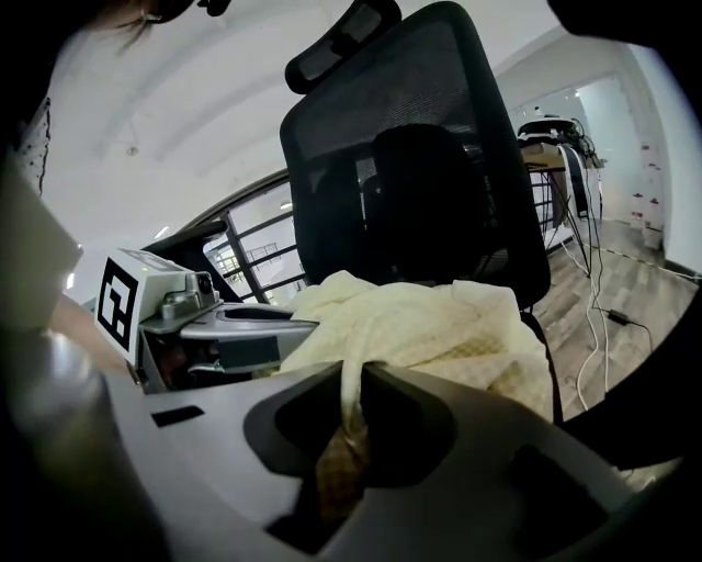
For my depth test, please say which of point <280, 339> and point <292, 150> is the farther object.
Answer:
point <292, 150>
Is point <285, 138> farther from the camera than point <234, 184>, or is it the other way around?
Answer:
point <234, 184>
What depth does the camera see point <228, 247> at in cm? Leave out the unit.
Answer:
84.4
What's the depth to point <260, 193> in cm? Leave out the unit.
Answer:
75.7
